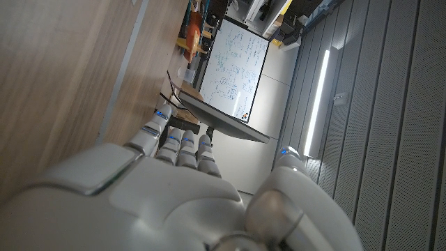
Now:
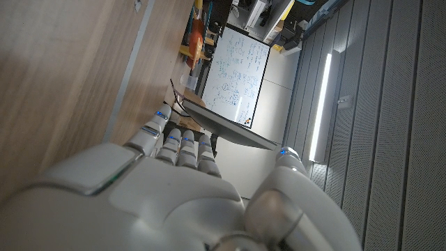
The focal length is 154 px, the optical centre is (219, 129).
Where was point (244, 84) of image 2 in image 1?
[242, 79]
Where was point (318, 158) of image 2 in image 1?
[313, 153]
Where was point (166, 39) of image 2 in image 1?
[163, 31]
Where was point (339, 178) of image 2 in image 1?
[331, 173]
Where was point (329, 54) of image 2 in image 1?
[328, 50]
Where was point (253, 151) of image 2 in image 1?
[249, 145]
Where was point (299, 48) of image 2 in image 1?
[298, 44]
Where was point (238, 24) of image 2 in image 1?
[238, 17]
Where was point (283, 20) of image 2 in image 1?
[282, 14]
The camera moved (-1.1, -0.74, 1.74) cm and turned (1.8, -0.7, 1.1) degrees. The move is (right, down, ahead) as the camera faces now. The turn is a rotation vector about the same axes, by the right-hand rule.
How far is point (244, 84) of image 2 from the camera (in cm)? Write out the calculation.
Same point in image 1: (242, 79)
Lens distortion: small
Without the rotation = (242, 79) rotated by (-1.8, 0.7, -1.1) degrees = (243, 84)
Shift in x = 243 - 244 = -1 px, too small to triangulate
Depth ~ 217.7 cm
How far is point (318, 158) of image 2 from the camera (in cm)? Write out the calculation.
Same point in image 1: (313, 153)
Lens distortion: small
Without the rotation = (313, 153) rotated by (-1.8, 0.7, -1.1) degrees = (317, 156)
Shift in y = 156 - 158 = -2 px, too small to triangulate
Depth ~ 169.7 cm
